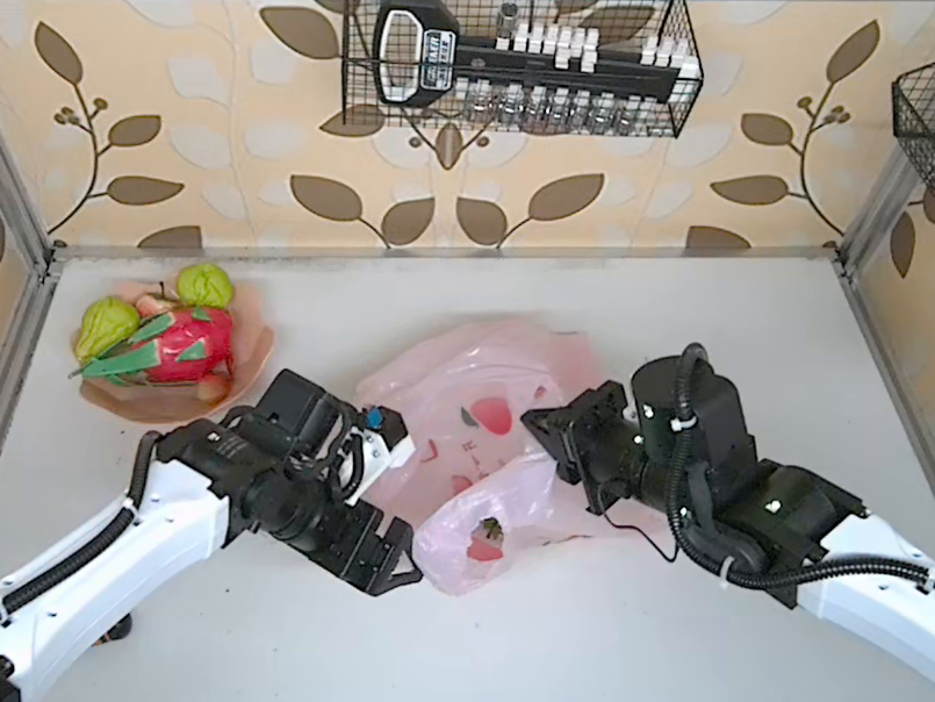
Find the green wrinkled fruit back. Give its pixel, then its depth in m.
(206, 285), 1.068 m
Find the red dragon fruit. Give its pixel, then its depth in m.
(189, 343), 1.013 m
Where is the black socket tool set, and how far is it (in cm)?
(612, 83), 86.0 cm
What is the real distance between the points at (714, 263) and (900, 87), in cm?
38.7
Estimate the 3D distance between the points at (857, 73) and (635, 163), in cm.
27.5
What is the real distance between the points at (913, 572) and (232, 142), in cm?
89.5
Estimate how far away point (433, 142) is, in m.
1.119
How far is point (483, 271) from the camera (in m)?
1.232
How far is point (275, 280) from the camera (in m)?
1.222
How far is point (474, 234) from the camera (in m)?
1.243
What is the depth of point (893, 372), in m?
1.153
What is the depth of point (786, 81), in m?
1.049
